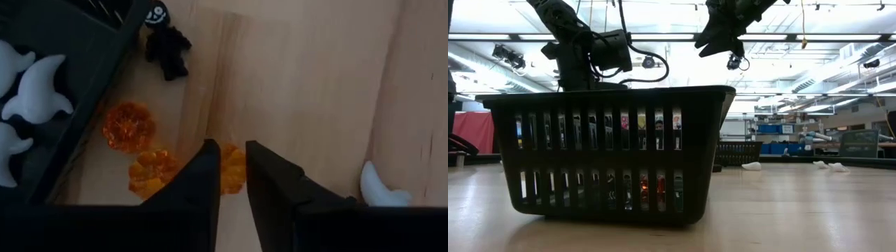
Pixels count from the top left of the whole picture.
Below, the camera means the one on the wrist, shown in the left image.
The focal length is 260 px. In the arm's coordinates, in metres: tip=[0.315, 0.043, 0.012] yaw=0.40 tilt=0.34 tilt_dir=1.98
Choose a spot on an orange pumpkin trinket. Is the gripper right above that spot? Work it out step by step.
Orange pumpkin trinket: pixel (232, 168)
Where the gripper would land: (236, 149)
Gap right in the image ~ -0.003 m
Gap up in the image ~ -0.009 m
Image right, in the arm's axes = (cos(yaw), sin(yaw)) = (cos(0.40), sin(0.40)) = (0.921, 0.389)
Image up, in the arm's axes = (-sin(yaw), cos(yaw)) = (-0.389, 0.921)
Move = gap right * image right + gap up * image up = -0.003 * (0.921, 0.389) + (-0.009) * (-0.389, 0.921) = (0.001, -0.009) m
Target = tip + move = (0.315, 0.043) + (0.001, -0.009) = (0.316, 0.034) m
Length of the move = sqrt(0.001**2 + (-0.009)**2) = 0.009 m
Lined up (within 0.02 m)? 0.009 < 0.02, so yes
